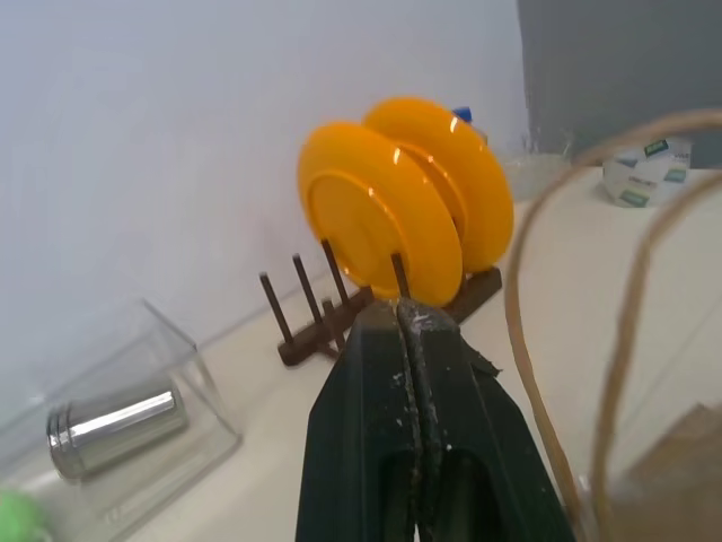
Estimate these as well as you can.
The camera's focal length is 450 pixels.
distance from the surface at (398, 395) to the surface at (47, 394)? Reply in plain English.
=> Close to 0.465 m.
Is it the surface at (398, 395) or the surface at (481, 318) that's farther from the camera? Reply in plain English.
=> The surface at (481, 318) is further away.
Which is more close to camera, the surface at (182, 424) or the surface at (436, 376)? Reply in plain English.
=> The surface at (436, 376) is closer.
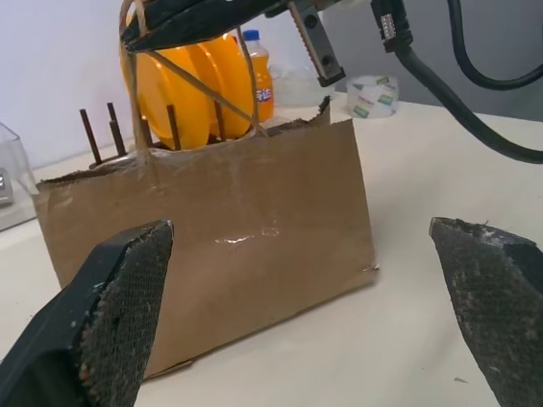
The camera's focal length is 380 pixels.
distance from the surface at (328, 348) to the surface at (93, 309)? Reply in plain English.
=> Close to 0.207 m.
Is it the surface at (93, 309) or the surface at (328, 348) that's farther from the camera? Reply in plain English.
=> The surface at (328, 348) is further away.
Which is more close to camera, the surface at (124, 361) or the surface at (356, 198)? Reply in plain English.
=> The surface at (124, 361) is closer.
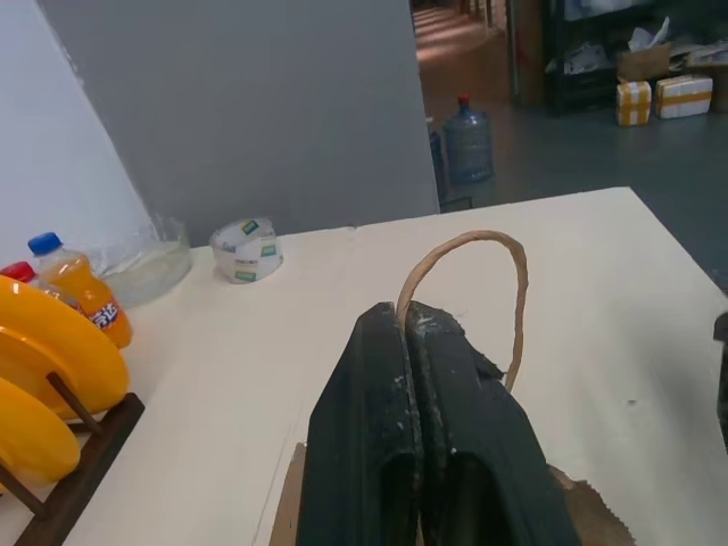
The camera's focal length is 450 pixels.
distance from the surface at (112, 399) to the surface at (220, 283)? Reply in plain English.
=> Close to 0.250 m.
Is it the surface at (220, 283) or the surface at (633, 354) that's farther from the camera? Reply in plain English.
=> The surface at (220, 283) is further away.
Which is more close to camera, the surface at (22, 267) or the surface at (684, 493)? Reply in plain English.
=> The surface at (684, 493) is closer.
